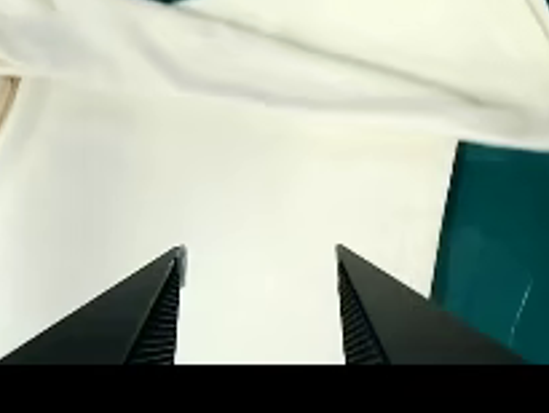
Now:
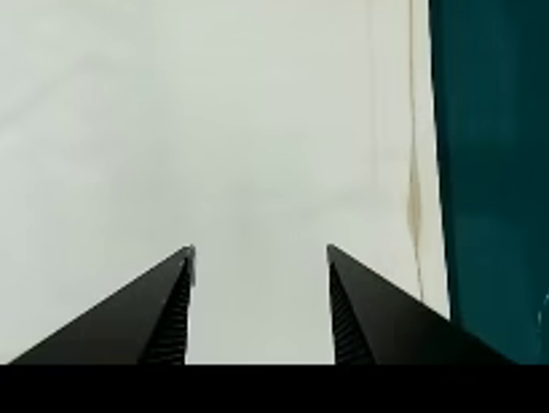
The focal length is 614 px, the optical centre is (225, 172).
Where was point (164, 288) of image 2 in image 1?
on the gripper
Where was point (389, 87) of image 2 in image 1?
out of view
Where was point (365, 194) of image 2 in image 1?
out of view
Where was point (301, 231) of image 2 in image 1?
out of view
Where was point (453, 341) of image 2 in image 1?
on the gripper
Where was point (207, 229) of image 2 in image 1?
out of view
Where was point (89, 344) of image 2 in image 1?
on the gripper
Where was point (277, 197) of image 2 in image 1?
out of view
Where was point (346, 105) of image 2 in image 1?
out of view
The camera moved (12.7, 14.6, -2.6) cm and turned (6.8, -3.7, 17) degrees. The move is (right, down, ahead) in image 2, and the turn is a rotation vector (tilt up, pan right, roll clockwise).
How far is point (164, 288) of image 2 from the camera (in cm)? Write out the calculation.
Match in image 1: it moves with the camera, so can't triangulate
Depth by eye ≈ 13.9 cm
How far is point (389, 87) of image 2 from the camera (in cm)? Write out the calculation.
Match in image 1: out of view, so can't triangulate
Depth by eye ≈ 28.8 cm
